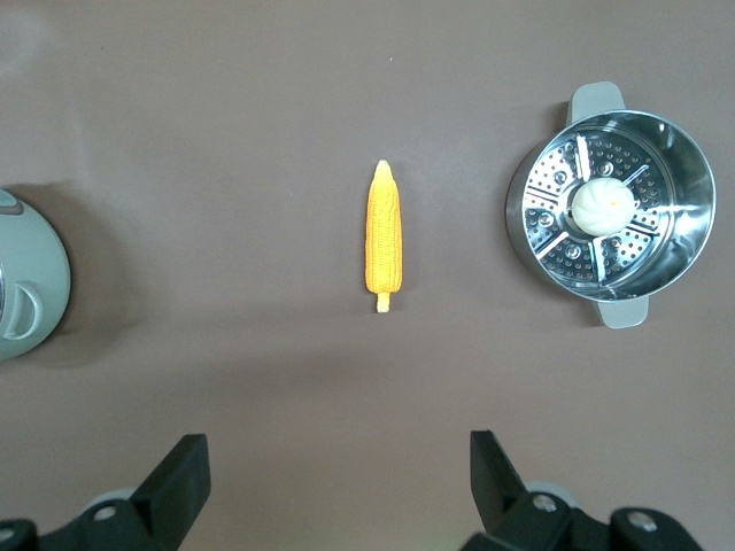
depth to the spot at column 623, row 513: 99 mm
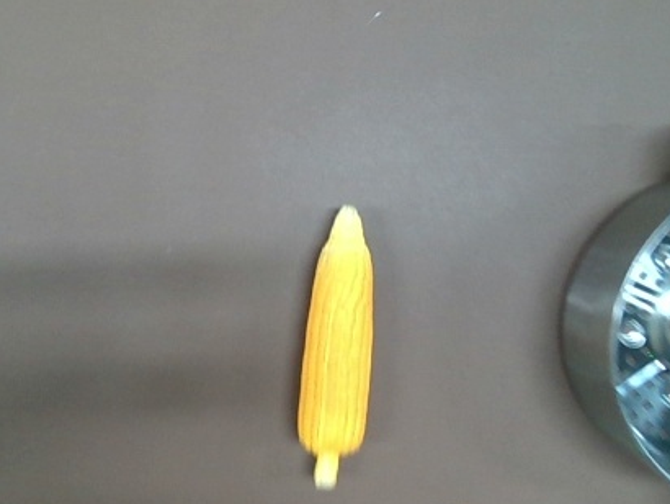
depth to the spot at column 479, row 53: 466 mm
